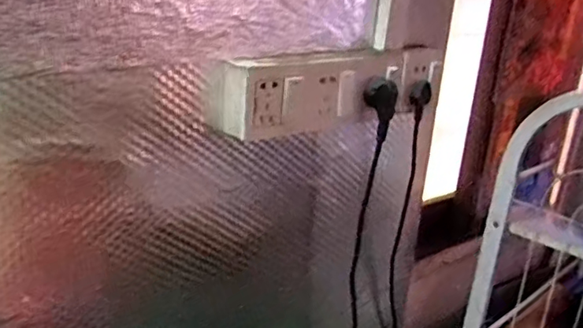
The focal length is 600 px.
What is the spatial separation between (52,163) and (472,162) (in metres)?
0.832

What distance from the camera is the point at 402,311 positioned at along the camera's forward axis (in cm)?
112.0

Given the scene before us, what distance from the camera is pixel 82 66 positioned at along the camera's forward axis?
0.584 metres

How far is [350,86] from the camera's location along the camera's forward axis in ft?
2.516

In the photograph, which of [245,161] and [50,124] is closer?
[50,124]

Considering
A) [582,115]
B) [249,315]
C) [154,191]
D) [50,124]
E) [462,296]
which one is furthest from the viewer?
[462,296]

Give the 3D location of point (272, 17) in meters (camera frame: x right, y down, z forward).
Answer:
(-0.023, -0.173, 0.713)

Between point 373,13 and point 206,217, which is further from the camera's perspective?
point 373,13

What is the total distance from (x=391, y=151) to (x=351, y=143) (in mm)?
103

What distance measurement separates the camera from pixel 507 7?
107.2 centimetres

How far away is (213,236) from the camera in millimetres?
769

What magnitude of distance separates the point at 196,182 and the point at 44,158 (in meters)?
0.184

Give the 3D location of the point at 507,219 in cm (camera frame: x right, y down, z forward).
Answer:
(36.2, 9.3, 101.0)

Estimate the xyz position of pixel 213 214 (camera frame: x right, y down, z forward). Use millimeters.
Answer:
(-97, 63, 754)

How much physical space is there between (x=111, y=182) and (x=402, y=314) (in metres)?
0.678

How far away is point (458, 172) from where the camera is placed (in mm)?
1210

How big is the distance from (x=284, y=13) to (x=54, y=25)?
0.907 ft

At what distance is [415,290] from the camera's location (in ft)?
3.682

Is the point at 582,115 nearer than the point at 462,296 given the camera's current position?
Yes

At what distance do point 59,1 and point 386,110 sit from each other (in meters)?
0.423

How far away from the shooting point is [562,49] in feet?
3.986

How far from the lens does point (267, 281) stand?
2.935 feet

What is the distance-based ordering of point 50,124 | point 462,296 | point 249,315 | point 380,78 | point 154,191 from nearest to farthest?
point 50,124
point 154,191
point 380,78
point 249,315
point 462,296
